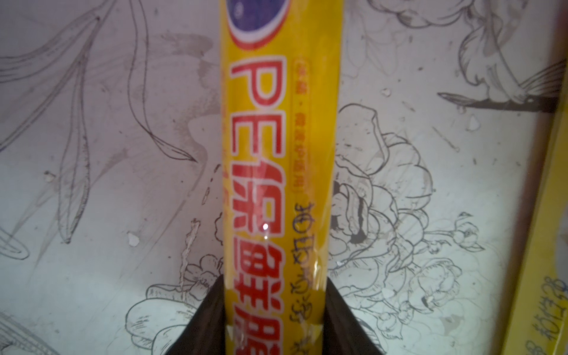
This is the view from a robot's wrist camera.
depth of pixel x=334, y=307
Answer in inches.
2.8 inches
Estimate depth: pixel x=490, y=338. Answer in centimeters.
11.6 centimeters
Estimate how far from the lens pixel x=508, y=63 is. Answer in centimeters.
9.5 centimeters
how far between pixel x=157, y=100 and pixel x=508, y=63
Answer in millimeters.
165 millimeters
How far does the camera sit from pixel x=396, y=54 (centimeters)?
9.1 centimeters
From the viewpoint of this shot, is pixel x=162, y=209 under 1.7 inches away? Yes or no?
no
